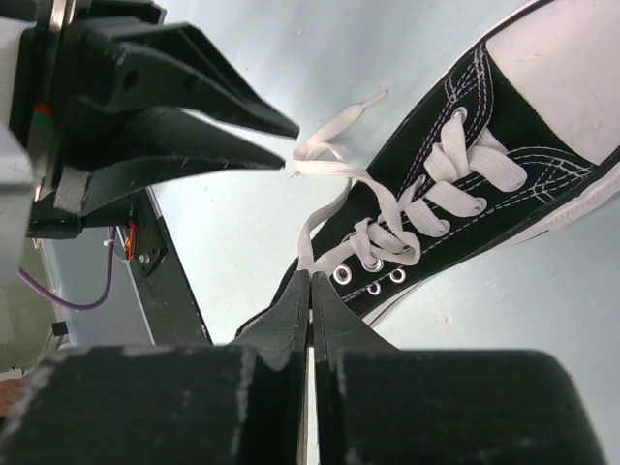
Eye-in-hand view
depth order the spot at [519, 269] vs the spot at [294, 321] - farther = spot at [519, 269]
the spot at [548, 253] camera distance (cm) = 18.0
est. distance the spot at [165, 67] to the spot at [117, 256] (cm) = 49.1
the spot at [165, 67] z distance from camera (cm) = 13.7
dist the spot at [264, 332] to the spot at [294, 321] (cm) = 1.0
